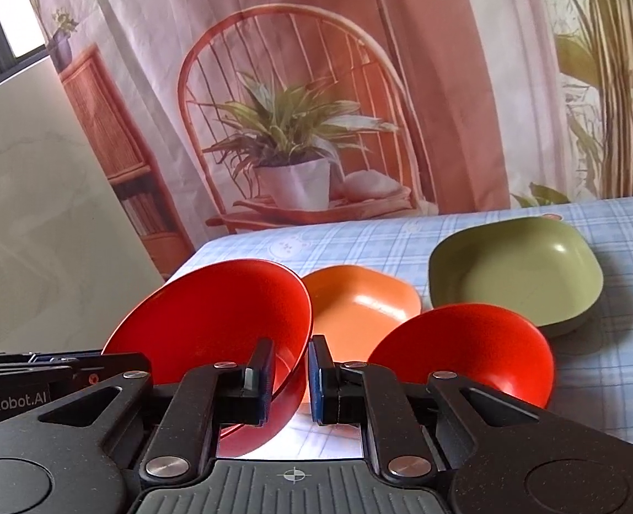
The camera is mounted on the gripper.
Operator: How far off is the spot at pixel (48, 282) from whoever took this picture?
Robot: 0.97 meters.
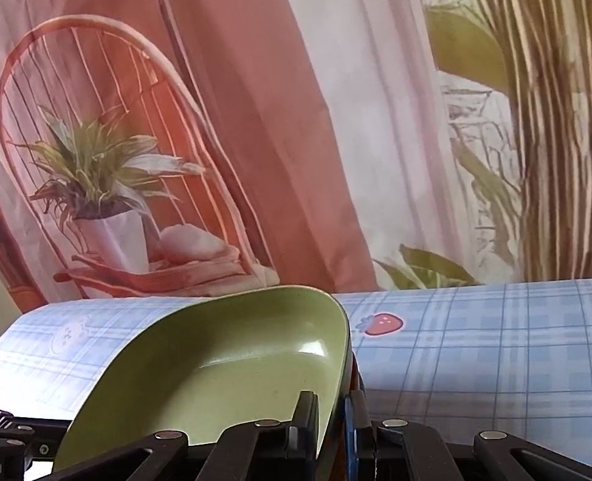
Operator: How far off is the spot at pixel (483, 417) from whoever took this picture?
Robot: 0.20 meters.
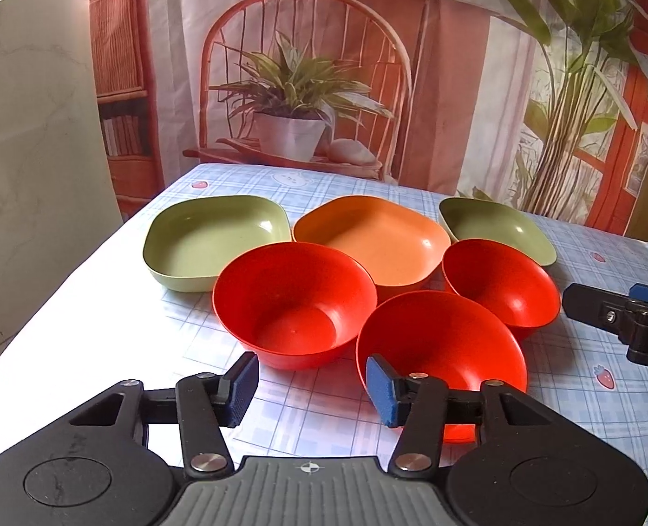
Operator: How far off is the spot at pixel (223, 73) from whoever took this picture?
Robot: 0.59 meters.
